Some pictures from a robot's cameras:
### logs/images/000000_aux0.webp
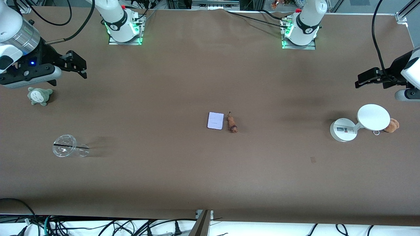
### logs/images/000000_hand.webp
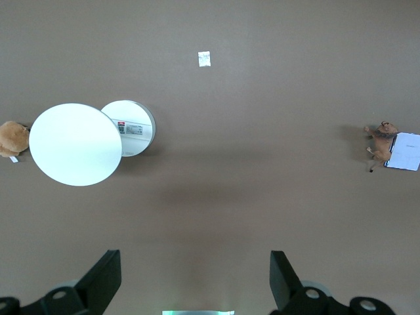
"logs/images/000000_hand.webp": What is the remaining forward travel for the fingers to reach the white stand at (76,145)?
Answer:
7.7 inches
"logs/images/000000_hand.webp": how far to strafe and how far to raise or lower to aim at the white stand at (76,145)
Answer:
Left 7.1 inches; up 2.6 inches
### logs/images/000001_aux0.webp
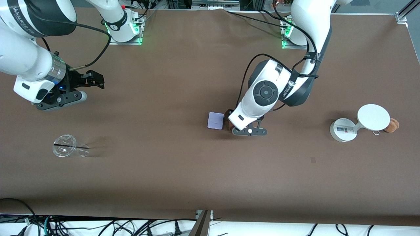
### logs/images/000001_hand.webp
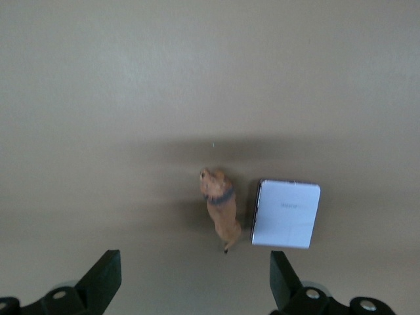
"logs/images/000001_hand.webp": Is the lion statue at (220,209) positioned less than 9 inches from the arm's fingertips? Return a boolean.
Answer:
True
